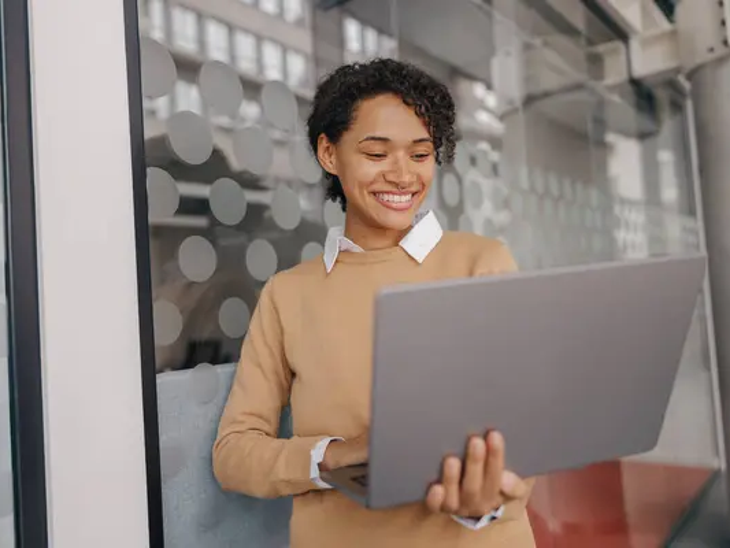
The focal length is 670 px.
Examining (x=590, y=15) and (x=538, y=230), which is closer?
(x=538, y=230)

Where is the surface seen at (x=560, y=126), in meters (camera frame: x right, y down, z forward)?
(0.78, -0.58, 2.65)

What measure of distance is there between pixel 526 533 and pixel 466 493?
29cm

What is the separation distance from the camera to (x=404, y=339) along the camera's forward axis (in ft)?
2.33

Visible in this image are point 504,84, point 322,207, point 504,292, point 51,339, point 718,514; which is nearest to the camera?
point 504,292

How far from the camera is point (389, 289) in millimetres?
681

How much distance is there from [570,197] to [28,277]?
7.09ft

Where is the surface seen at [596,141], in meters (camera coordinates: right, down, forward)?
(1.03, -0.59, 2.97)

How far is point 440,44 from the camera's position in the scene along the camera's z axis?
201cm

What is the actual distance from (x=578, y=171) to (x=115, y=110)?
2.13 metres

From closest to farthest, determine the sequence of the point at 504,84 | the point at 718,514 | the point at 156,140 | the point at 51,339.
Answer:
the point at 51,339, the point at 156,140, the point at 504,84, the point at 718,514

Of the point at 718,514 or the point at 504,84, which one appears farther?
the point at 718,514

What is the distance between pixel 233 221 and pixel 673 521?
259 cm

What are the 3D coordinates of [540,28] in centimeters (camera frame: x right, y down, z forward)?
(68, -96, 261)

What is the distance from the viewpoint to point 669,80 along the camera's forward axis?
3.64 m

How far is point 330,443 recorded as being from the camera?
3.07ft

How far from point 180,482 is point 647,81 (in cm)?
302

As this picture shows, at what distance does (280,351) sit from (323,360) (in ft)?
0.35

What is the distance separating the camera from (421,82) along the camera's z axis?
1.09 metres

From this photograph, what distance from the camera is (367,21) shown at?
1.74m

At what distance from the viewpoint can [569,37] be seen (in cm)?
282

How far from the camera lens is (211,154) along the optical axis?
126cm

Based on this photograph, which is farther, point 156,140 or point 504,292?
point 156,140
